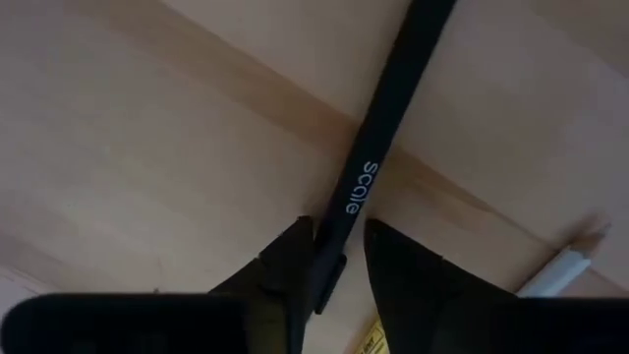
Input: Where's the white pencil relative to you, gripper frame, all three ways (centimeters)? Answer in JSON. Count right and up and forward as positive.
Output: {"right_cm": 7.2, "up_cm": -0.6, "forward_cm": -1.0}
